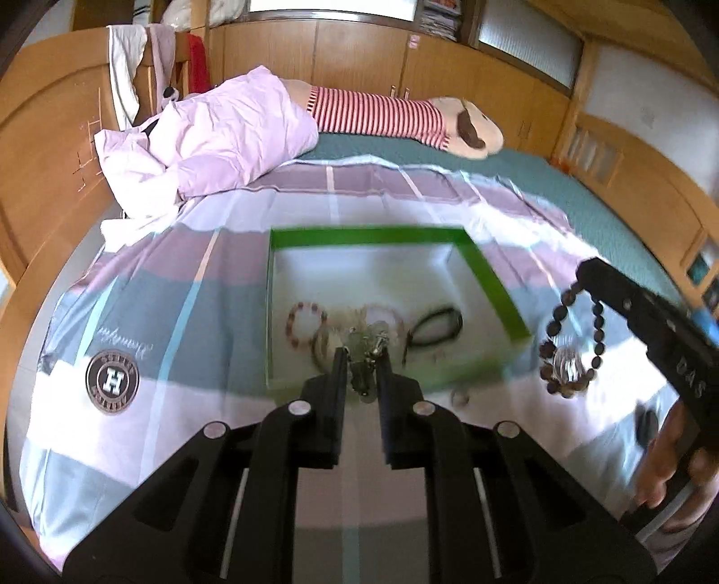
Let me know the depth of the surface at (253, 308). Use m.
0.332 m from the camera.
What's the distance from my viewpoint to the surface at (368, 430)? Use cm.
Close to 24.8 cm.
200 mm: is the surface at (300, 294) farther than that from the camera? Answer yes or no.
yes
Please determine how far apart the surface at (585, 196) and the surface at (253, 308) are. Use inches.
Approximately 57.8 in.
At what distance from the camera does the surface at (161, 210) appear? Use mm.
About 392 mm.
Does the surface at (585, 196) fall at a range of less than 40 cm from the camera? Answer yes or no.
no
